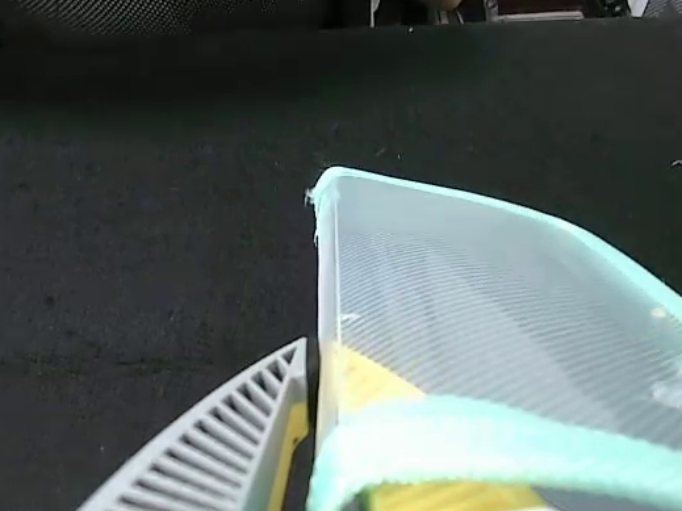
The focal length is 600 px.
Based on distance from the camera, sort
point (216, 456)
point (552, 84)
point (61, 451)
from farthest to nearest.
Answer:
point (552, 84)
point (61, 451)
point (216, 456)

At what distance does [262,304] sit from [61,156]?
0.600ft

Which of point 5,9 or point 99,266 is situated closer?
point 99,266

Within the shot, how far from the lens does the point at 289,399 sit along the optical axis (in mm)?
116

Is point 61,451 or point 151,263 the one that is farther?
point 151,263

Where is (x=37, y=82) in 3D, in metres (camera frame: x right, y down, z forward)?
(-0.223, -0.127, 0.444)

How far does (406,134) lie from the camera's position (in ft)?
1.306

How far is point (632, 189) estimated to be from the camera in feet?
1.194

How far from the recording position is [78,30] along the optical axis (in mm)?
515

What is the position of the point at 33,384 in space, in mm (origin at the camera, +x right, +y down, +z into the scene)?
(-152, 64, 298)

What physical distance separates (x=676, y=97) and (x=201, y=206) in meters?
0.329

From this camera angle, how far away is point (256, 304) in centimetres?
32.2

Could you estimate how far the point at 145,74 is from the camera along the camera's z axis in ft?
1.460

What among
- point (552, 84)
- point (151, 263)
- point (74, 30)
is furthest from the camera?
point (74, 30)

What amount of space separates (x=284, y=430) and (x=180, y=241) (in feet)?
0.841

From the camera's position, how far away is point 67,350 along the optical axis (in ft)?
1.014

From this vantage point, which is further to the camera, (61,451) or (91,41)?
(91,41)

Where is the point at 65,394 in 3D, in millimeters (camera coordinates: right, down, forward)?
(-135, 68, 294)

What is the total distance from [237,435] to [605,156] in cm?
34.9

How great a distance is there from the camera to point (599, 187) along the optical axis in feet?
1.199

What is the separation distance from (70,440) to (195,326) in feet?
0.255

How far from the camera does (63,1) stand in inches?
19.92

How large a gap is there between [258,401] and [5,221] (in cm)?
31.6
